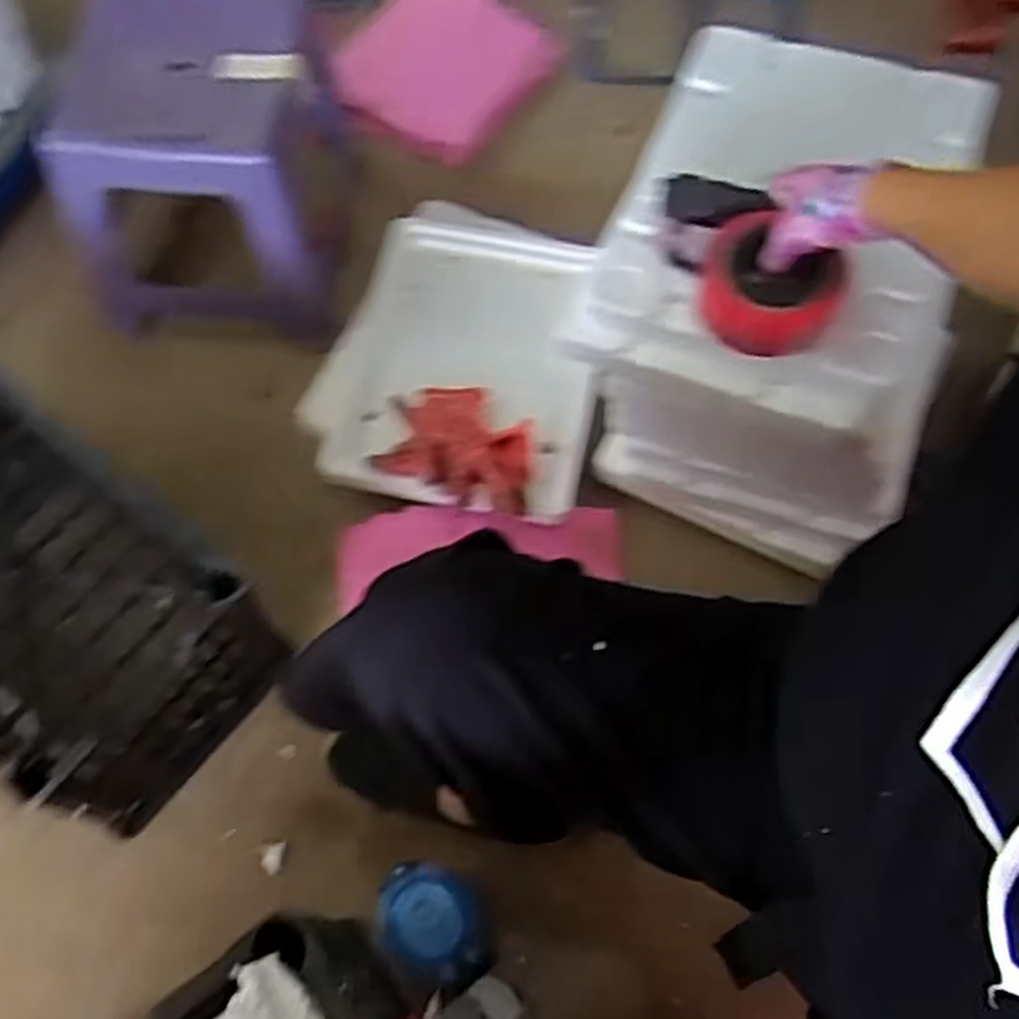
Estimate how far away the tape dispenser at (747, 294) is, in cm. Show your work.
Edges: (667, 258), (846, 259)
Real span ≈ 14.3 cm
Apparent span = √((846 - 667)² + (259 - 258)²) = 179 px
Focal length ≈ 890 px
Distance from the camera = focal length × real span / apparent span = 890 × 14.3 / 179 = 71.1 cm
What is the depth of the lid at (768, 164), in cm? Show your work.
Edges: (568, 338), (997, 338)
Real span ≈ 37.0 cm
Apparent span = 997 - 568 = 429 px
Distance from the camera = focal length × real span / apparent span = 890 × 37.0 / 429 = 76.8 cm
